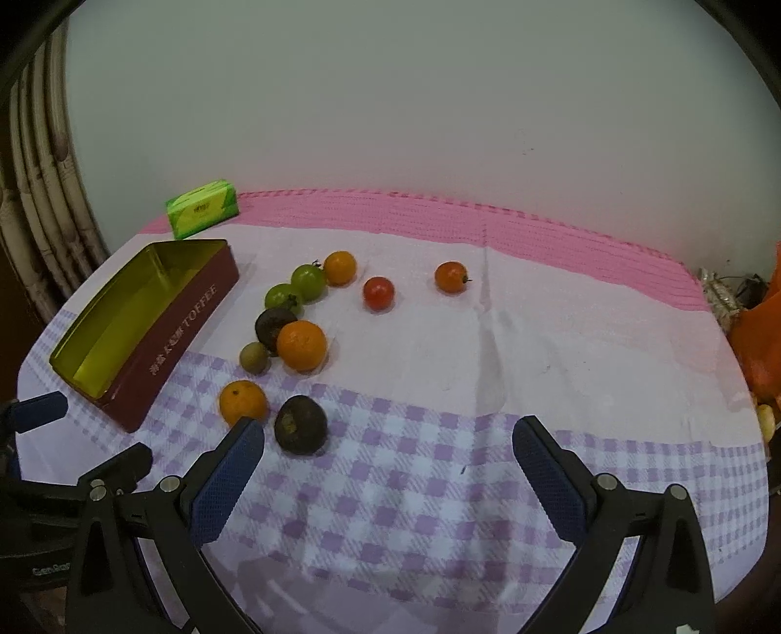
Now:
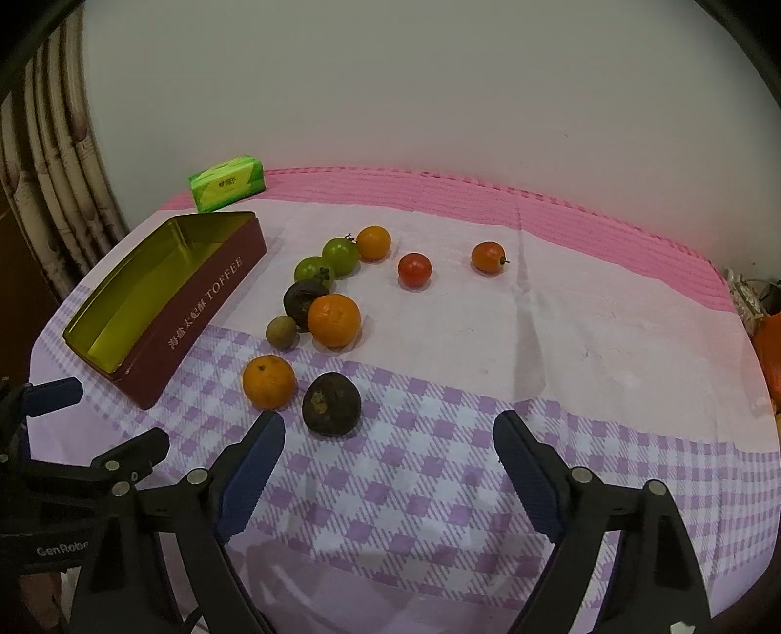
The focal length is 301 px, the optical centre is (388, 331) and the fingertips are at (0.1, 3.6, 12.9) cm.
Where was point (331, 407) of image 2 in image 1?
[299, 427]
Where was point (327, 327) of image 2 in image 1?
[295, 353]
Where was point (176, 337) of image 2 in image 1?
[157, 364]
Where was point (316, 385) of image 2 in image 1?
[286, 407]
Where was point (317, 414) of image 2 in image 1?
[287, 434]
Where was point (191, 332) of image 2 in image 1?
[170, 359]
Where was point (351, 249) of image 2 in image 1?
[318, 275]
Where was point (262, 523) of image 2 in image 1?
[243, 537]
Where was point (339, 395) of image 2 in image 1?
[306, 416]
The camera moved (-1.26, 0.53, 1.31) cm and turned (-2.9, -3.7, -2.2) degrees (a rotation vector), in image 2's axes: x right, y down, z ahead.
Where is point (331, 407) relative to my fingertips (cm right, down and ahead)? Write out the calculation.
Match in image 1: (299, 427)
Lens distortion: too large to triangulate
Depth ≈ 17.1 cm
Right of the camera ≈ -3.4 cm
Down from the camera ≈ 4.5 cm
From the fingertips = (right, down, depth) − fingertips = (-3.4, 4.5, 17.1) − (0.1, 3.6, 12.9) = (-3.5, 0.9, 4.2) cm
Would the fingertips close on that exact spot? no
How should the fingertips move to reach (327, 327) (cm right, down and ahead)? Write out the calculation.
Match in image 1: (295, 353)
Lens distortion: too large to triangulate
Depth ≈ 20.8 cm
Right of the camera = (x − centre x) × depth / focal length = (327 − 388) × 20.8 / 301 = -4.2 cm
Down from the camera = (y − centre y) × depth / focal length = (327 − 331) × 20.8 / 301 = -0.3 cm
From the fingertips = (right, down, depth) − fingertips = (-4.2, -0.3, 20.8) − (0.1, 3.6, 12.9) = (-4.3, -3.9, 7.9) cm
Would the fingertips close on that exact spot? no
